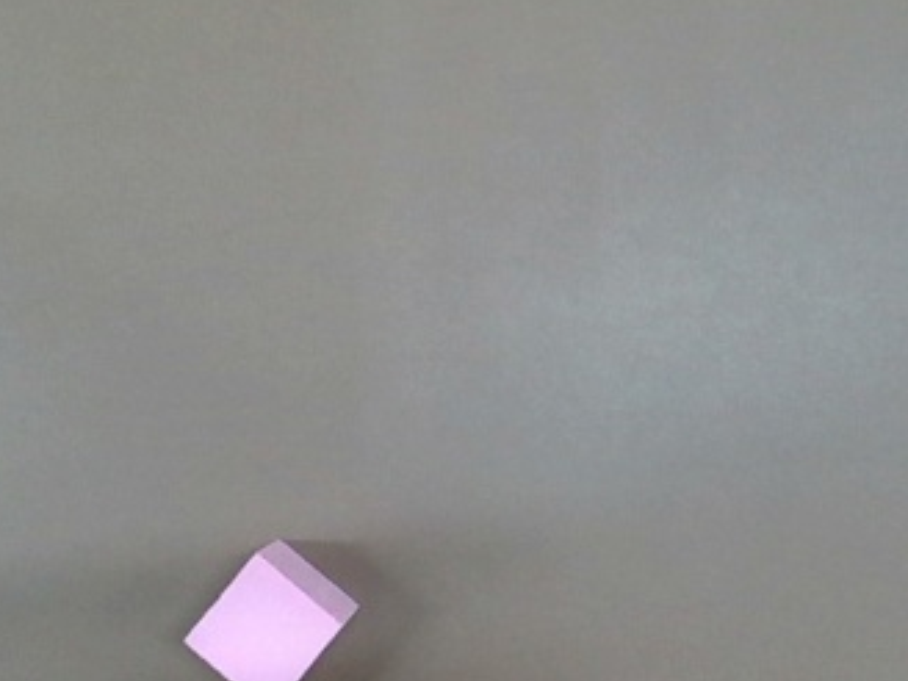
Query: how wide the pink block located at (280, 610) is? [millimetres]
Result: 58
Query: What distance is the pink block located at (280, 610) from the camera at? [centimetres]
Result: 54.9
